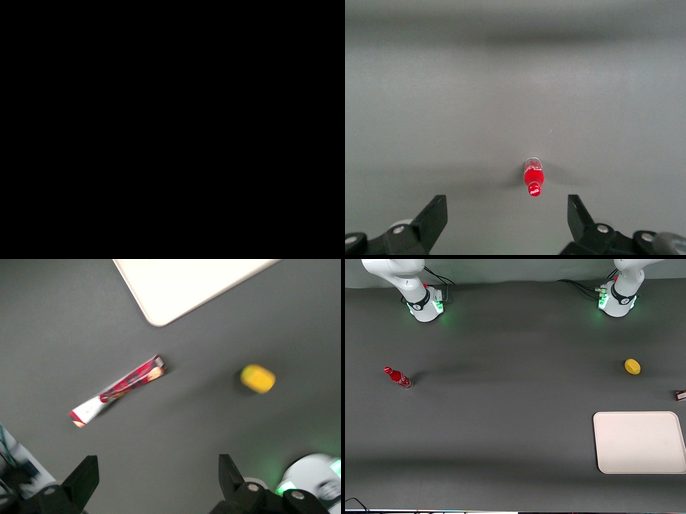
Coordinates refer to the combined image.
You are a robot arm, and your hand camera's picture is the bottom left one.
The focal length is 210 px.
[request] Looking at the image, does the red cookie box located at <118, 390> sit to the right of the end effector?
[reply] no
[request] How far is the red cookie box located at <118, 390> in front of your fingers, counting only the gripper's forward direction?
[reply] I'd say 29.6 cm.
